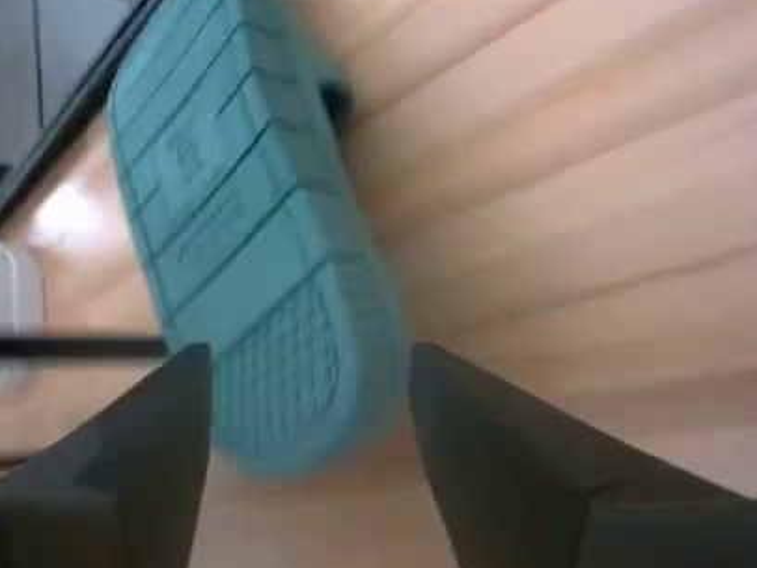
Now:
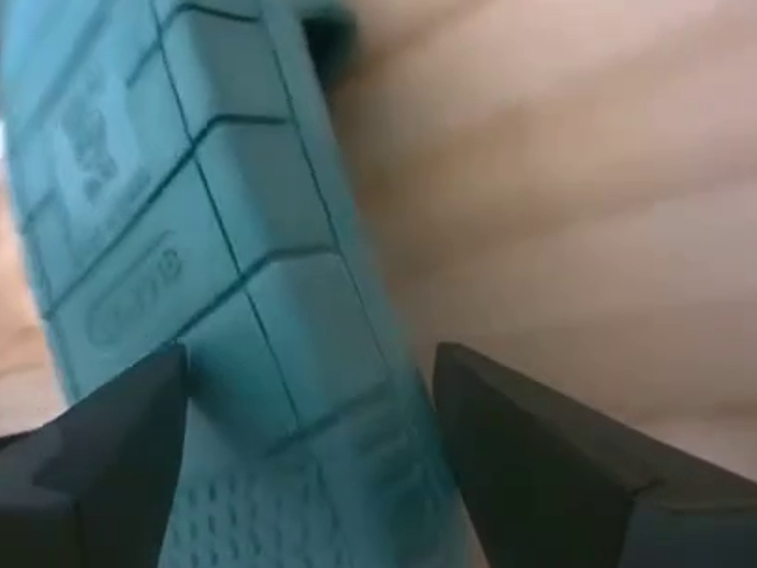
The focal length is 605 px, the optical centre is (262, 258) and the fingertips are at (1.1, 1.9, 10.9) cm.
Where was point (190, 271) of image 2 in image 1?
[247, 212]
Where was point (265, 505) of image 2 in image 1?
[294, 332]
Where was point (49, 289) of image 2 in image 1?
[151, 249]
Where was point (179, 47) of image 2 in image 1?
[251, 89]
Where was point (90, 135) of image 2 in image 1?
[188, 147]
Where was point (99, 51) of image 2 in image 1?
[198, 99]
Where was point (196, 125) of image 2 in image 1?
[260, 127]
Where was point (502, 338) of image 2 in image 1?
[449, 274]
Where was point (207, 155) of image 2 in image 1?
[265, 140]
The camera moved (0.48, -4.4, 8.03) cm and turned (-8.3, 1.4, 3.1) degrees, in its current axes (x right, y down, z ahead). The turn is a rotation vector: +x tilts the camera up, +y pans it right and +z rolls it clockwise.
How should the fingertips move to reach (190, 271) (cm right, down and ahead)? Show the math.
Match in image 1: (247, 212)
Lens distortion: small
Without the rotation = (247, 212) rotated by (8.3, -1.4, -3.1) degrees = (227, 123)
Disparity in y = 123 − 271 = -148 px
Pixels from centre = 123 − 258 = -135 px
Depth = (focal length × move down − pixels from centre × move ahead) ÷ disparity = (605 × (-4.4) − (-135) × 8.03) ÷ (-148) = (-2662 − (-1084.05)) ÷ (-148) = -1577.95 ÷ (-148) = 10.7 cm
Right of the camera = (x − centre x) × depth ÷ focal length = (190 − 262) × 10.7 ÷ 605 = -1.3 cm
Down from the camera = (y − centre y) × depth ÷ focal length = (271 − 258) × 10.7 ÷ 605 = 0.2 cm
Offset = (right, down, depth) − fingertips = (-1.3, 0.2, 10.7) − (1.1, 1.9, 10.9) = (-2.4, -1.7, -0.2) cm
Between the fingers? maybe
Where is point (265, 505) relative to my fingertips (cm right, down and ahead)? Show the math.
Match in image 1: (294, 332)
Lens distortion: small
Without the rotation = (294, 332) rotated by (8.3, -1.4, -3.1) degrees = (281, 243)
Disparity in y = 243 − 505 = -262 px
Pixels from centre = 243 − 258 = -15 px
Depth = (focal length × move down − pixels from centre × move ahead) ÷ disparity = (605 × (-4.4) − (-15) × 8.03) ÷ (-262) = (-2662 − (-120.45)) ÷ (-262) = -2541.55 ÷ (-262) = 9.7 cm
Right of the camera = (x − centre x) × depth ÷ focal length = (265 − 262) × 9.7 ÷ 605 = 0.0 cm
Down from the camera = (y − centre y) × depth ÷ focal length = (505 − 258) × 9.7 ÷ 605 = 4.0 cm
Offset = (right, down, depth) − fingertips = (0.0, 4.0, 9.7) − (1.1, 1.9, 10.9) = (-1.1, 2.1, -1.2) cm
Between the fingers? maybe
